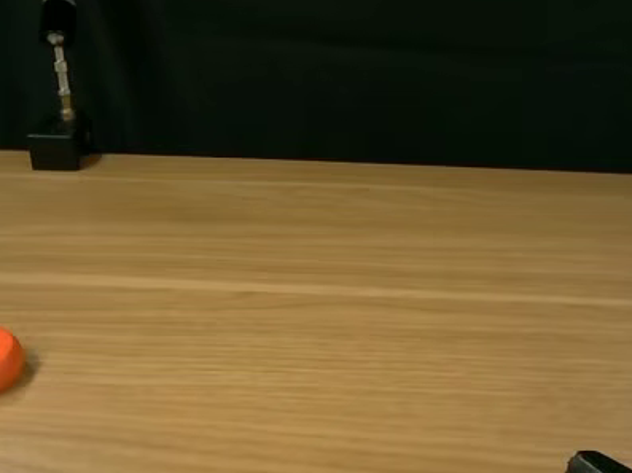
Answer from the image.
Need depth of point column 26, row 405 from the camera. Give it in centimetres. Just the number.
30.5
distance from point column 89, row 231 to point column 502, row 171, in centimetres? Just the number.
39.2
Length of the straight line joining point column 26, row 405 and point column 311, row 193, in centimetres? Just the number.
31.3
Please report the distance between the lens and point column 502, row 171. Give it in centimetres. Just the number.
62.3
Out of point column 543, row 357 and point column 470, row 109, which one is the farther away?
point column 470, row 109
What's the as-the-crow-flies distance from point column 107, row 341 to point column 470, row 109, in centimetres? Just the number.
49.1
How far does point column 107, row 341 lie from the point of view of this shot, in centimetres? Just the number.
35.4
